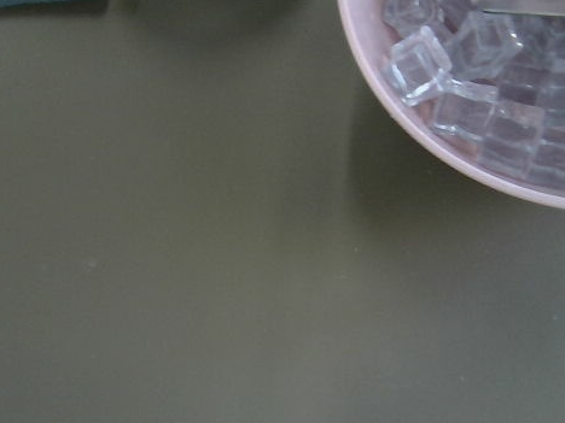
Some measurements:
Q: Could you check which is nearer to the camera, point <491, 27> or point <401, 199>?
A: Point <491, 27>.
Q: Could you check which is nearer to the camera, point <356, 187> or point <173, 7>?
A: Point <356, 187>.
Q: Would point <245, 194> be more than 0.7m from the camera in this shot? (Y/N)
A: N.
